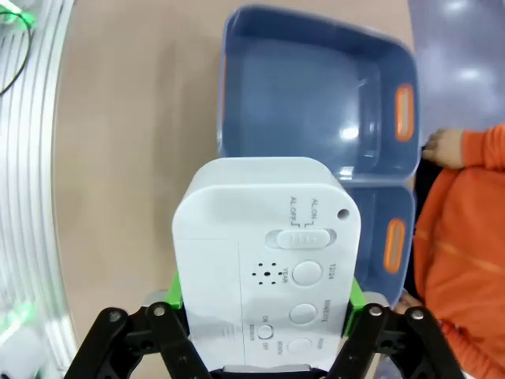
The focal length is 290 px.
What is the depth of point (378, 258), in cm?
43.7
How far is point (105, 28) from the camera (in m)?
0.32
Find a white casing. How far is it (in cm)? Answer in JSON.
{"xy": [253, 217], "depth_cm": 9.2}
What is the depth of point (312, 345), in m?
0.11
